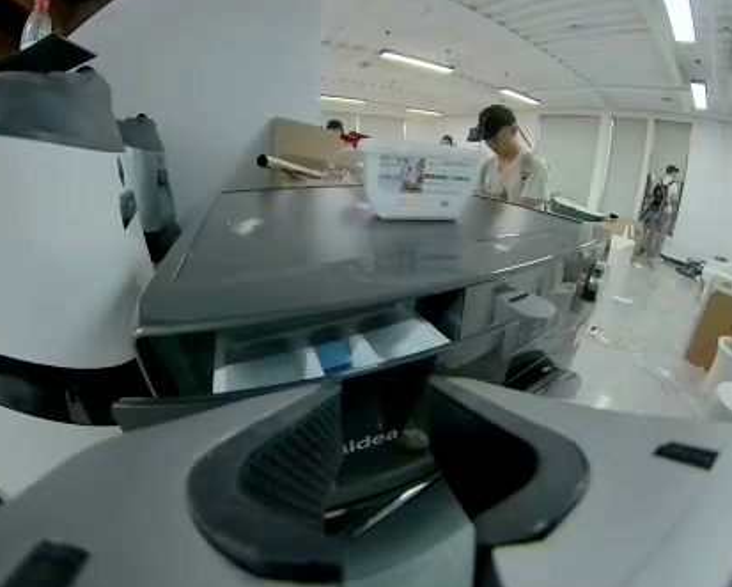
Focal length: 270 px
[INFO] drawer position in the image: (314, 359)
